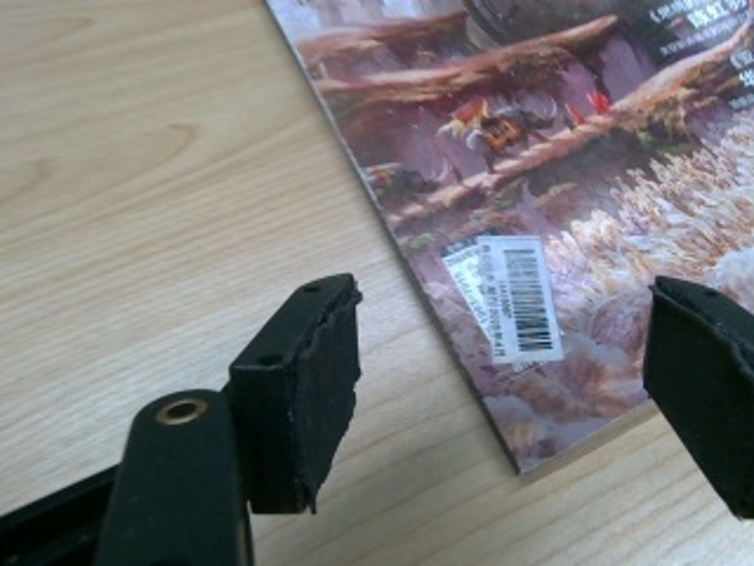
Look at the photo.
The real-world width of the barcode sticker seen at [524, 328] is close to 0.019 m.
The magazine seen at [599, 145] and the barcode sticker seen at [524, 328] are 0.075 m apart.
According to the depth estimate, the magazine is 0.174 m from the camera.
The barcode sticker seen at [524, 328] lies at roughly 0.141 m from the camera.
